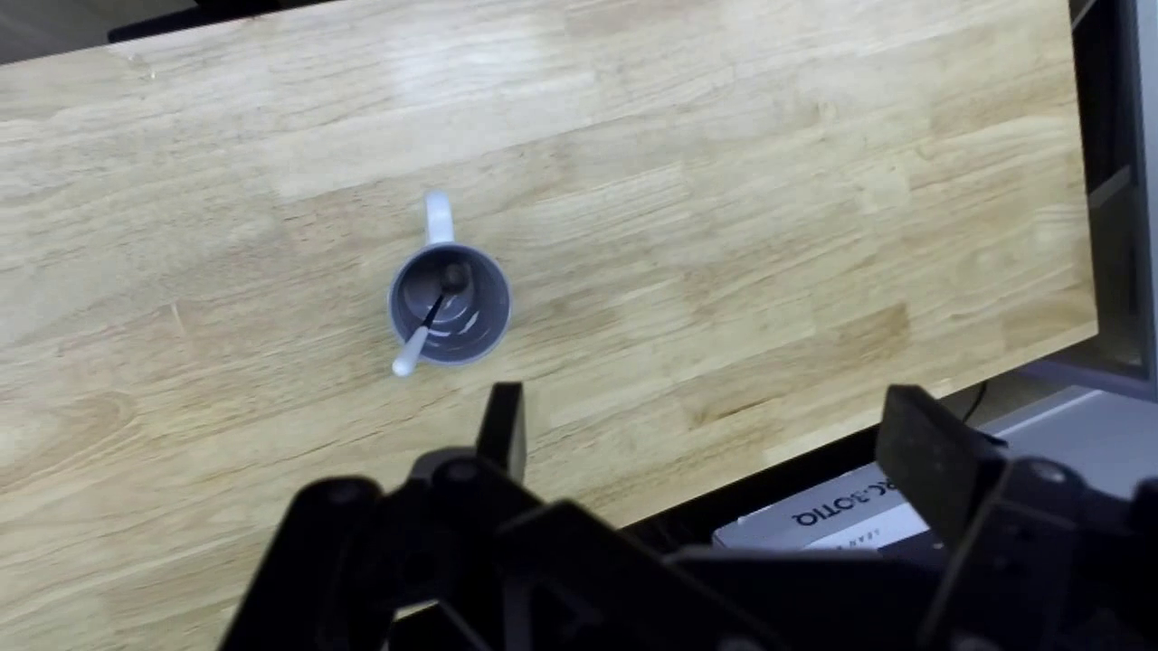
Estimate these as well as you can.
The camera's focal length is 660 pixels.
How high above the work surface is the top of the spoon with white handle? 16.6 centimeters
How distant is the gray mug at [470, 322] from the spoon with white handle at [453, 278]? 4.0 centimeters
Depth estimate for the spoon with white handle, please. 54.8 centimeters
